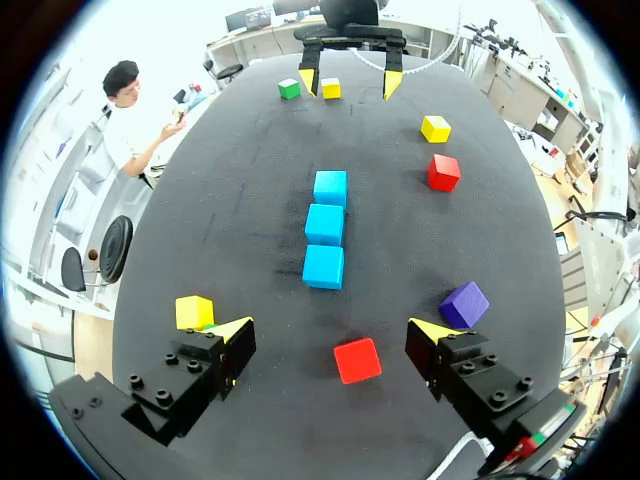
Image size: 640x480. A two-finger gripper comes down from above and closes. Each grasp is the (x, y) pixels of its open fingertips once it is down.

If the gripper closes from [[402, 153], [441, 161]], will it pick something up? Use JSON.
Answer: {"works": false, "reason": "misses"}

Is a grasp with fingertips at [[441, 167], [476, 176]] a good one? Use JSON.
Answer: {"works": false, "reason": "finger_hits_object"}

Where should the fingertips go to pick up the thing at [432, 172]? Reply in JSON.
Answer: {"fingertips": [[420, 174], [459, 182]]}

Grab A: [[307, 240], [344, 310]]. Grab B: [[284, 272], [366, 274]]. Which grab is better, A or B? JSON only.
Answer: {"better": "B", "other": "blocked"}

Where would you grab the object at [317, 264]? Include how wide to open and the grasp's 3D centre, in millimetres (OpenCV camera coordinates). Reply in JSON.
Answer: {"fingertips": [[297, 269], [354, 272]], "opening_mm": 52, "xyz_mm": [-4, 24, 188]}

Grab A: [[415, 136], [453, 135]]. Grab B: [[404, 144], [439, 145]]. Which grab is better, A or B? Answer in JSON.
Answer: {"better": "A", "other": "slips"}

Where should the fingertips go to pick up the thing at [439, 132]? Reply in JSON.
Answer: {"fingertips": [[417, 123], [450, 144]]}

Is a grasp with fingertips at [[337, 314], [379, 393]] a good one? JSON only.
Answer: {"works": true}

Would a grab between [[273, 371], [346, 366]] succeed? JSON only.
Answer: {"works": false, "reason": "finger_hits_object"}

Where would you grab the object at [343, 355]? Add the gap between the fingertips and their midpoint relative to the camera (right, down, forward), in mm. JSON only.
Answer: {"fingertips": [[326, 364], [385, 348]], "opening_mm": 52, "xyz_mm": [22, 94, 157]}

